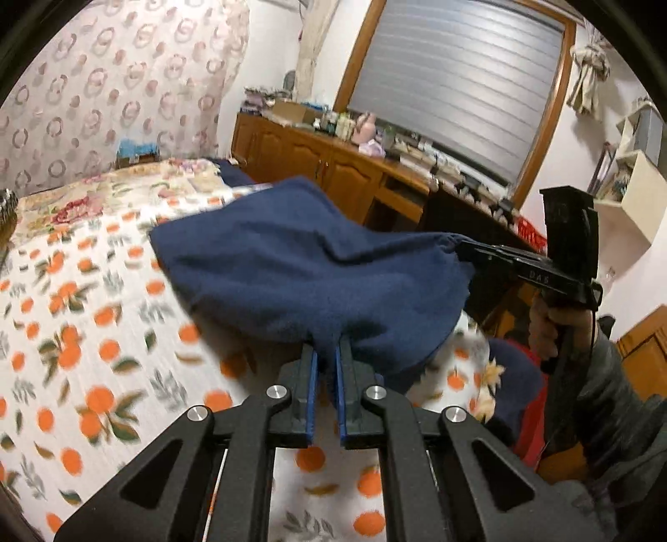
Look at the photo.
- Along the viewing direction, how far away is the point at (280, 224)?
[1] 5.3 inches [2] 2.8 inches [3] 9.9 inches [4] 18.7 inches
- [3] 9.9 inches
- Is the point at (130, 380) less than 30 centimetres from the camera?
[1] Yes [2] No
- [1] Yes
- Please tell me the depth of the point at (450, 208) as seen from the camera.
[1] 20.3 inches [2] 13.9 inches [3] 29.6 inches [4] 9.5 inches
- [3] 29.6 inches
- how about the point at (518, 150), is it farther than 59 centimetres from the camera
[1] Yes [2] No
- [1] Yes
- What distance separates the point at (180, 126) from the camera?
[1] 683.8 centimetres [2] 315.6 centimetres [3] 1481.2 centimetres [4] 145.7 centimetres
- [4] 145.7 centimetres
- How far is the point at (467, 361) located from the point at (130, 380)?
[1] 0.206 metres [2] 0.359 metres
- [2] 0.359 metres
